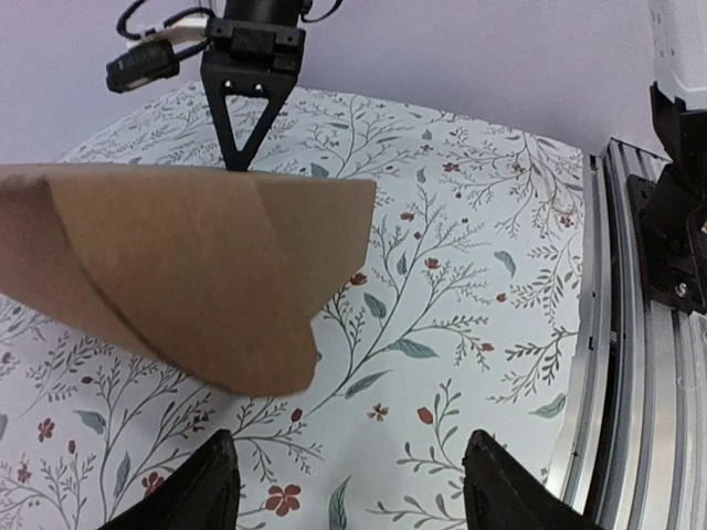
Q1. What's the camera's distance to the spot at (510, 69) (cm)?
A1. 45.1cm.

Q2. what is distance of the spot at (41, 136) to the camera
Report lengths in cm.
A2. 42.7cm.

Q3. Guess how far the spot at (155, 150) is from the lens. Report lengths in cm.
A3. 43.5cm.

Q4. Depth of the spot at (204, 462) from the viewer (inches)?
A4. 2.9in.

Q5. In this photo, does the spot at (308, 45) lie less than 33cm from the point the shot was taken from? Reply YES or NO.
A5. NO.

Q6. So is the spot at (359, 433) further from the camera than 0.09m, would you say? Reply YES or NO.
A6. YES.

